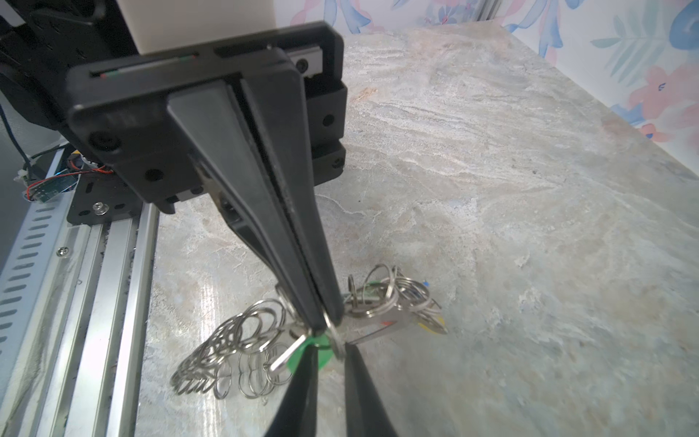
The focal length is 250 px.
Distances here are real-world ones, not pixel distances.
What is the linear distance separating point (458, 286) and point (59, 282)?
39.1cm

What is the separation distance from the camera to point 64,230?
0.871ft

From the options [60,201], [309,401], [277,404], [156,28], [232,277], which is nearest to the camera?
[309,401]

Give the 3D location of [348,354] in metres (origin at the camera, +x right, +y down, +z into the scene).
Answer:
(0.006, 0.045, 0.086)

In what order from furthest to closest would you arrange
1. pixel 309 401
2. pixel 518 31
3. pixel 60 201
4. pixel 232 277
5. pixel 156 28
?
pixel 518 31 > pixel 60 201 > pixel 232 277 > pixel 156 28 > pixel 309 401

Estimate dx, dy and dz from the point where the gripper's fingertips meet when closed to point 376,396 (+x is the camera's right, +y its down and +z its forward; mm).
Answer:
(14, -3, -25)

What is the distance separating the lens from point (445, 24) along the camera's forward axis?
622 mm

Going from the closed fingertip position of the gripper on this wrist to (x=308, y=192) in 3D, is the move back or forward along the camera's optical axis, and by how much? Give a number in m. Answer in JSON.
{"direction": "back", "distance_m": 0.017}

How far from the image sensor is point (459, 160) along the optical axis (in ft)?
1.11

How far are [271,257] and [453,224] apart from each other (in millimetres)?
266

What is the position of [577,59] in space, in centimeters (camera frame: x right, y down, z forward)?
(46.8, -28.0, 46.6)

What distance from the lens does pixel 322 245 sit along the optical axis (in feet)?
0.25

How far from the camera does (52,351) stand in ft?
0.68

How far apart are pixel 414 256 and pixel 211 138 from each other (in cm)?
23.5

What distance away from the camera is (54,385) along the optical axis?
19.7 centimetres

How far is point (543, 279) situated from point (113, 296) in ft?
1.41

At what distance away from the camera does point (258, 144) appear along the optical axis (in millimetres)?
85

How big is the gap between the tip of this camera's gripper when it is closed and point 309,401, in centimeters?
2.7

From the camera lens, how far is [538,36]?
524 mm

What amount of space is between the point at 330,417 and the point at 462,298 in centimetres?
15.6

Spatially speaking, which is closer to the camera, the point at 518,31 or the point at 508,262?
the point at 508,262

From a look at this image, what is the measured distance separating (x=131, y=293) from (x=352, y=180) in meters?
0.26

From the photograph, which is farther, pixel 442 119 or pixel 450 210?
pixel 442 119

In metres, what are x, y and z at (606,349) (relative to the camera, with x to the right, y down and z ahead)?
(0.249, 0.111, 0.222)

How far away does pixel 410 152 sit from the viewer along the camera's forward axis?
13.57 inches

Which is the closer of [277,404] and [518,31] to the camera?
[277,404]

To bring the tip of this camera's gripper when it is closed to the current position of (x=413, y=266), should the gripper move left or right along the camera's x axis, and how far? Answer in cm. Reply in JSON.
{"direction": "right", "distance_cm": 8.7}
